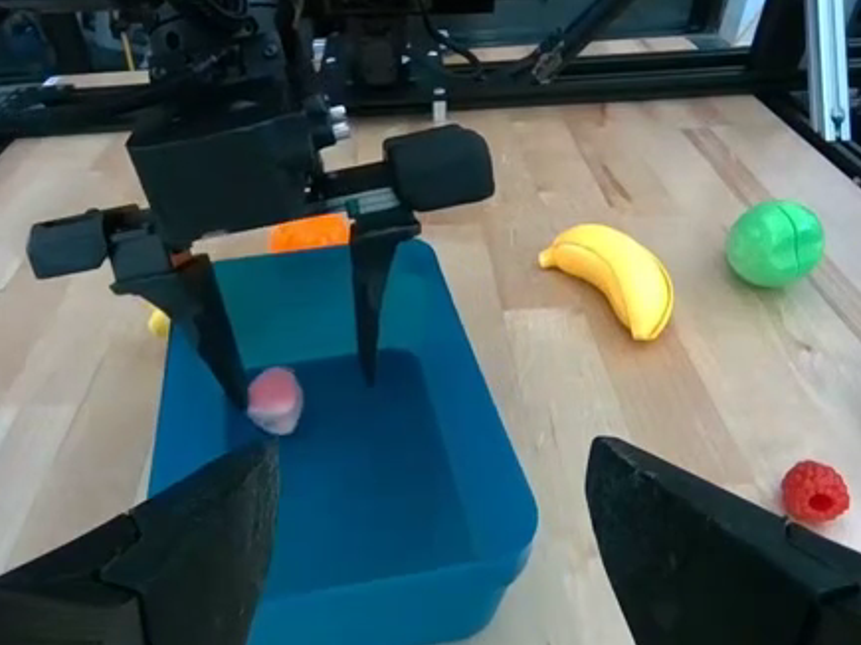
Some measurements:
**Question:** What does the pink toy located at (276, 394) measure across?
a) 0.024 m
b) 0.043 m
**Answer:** a)

